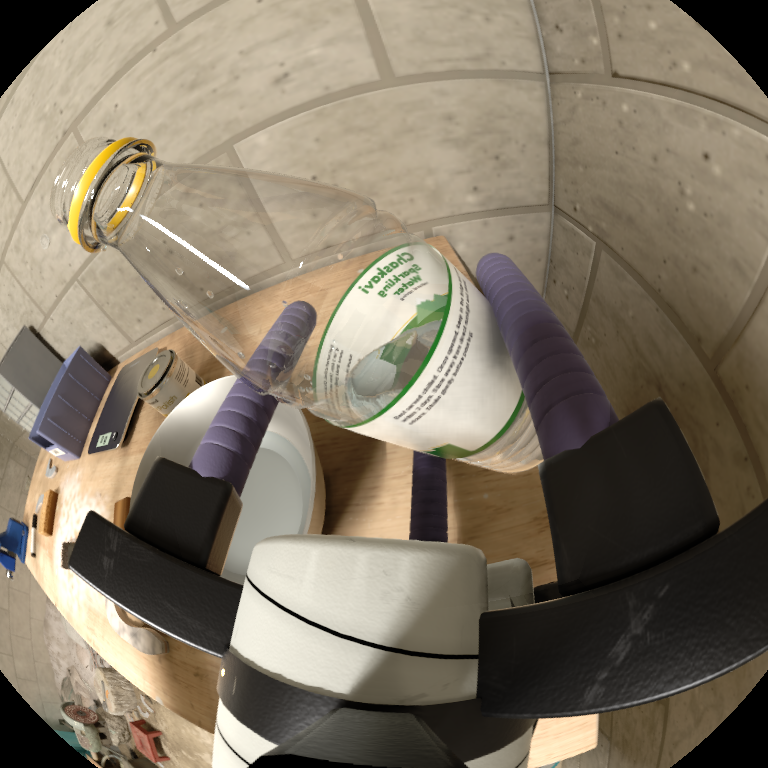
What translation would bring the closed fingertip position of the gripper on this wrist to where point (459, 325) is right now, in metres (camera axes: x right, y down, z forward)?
(0.007, 0.011, -0.072)

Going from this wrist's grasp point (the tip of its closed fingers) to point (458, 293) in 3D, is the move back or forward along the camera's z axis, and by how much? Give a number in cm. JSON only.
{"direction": "back", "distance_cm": 7.0}

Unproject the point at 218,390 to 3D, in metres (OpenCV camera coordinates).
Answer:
(-0.149, 0.006, 0.231)

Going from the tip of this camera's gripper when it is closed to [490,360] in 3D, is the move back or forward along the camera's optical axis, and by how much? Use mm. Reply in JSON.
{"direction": "back", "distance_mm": 62}

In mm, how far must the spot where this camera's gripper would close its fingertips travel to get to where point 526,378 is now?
87

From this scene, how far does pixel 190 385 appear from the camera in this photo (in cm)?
29.6

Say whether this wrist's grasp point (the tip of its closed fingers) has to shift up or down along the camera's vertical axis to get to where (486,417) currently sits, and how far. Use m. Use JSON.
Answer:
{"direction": "down", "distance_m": 0.035}

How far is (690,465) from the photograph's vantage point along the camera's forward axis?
0.02 meters

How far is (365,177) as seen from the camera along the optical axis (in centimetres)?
32.7

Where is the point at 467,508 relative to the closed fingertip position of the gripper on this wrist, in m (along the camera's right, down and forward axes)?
(0.047, 0.112, 0.046)

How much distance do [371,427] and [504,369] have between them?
0.140 feet

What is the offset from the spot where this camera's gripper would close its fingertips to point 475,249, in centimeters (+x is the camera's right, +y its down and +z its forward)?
(14.2, -20.1, 29.4)

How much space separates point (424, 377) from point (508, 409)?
3.9 cm

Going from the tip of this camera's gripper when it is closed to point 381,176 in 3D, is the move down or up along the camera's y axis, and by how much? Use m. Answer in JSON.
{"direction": "up", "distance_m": 0.261}

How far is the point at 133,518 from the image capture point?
0.04m

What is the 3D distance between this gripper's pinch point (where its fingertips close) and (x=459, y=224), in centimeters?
35.8

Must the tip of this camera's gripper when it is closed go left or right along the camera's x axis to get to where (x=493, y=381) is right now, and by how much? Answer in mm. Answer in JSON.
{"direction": "right", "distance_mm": 20}

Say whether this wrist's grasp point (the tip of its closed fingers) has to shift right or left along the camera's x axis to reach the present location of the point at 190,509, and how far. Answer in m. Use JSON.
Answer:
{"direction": "left", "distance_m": 0.057}

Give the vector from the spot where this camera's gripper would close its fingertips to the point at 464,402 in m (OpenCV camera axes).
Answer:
(0.010, 0.030, -0.063)

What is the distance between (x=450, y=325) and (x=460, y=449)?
0.05 meters
